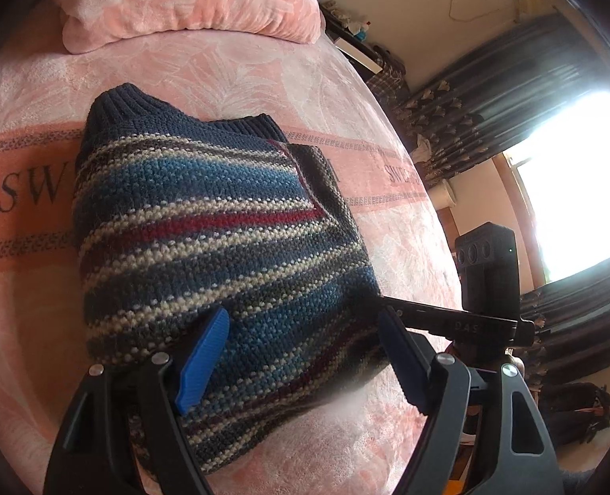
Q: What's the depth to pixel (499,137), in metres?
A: Its depth is about 1.444 metres.
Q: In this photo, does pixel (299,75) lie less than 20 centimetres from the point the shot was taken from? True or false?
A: false
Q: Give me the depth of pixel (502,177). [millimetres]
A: It's 1554 millimetres away.
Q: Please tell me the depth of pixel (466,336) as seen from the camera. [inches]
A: Depth: 5.1 inches.
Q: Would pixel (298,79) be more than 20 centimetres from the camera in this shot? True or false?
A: true
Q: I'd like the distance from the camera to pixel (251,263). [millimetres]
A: Maybe 136 millimetres.
